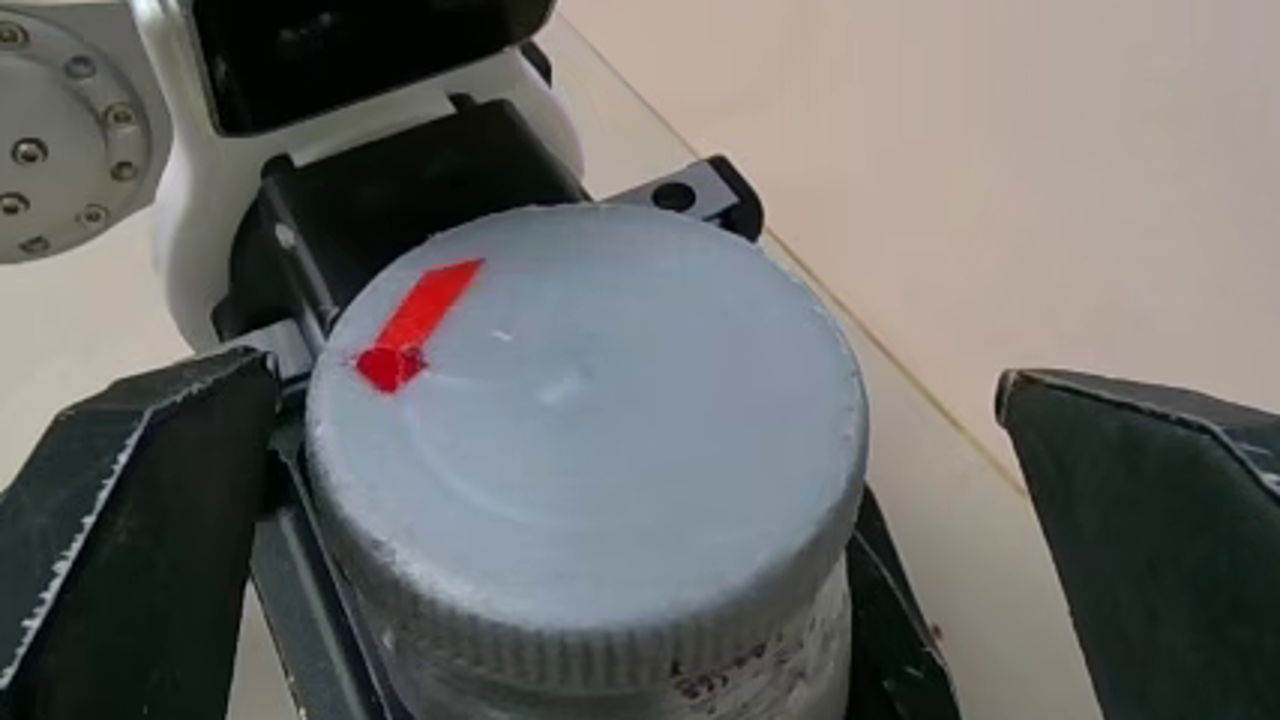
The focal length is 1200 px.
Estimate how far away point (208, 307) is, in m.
0.162
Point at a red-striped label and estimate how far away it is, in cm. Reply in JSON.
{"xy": [394, 358], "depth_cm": 10.4}
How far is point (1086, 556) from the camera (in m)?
0.090
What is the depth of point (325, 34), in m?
0.121
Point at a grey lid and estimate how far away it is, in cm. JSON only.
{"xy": [607, 490], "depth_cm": 9.3}
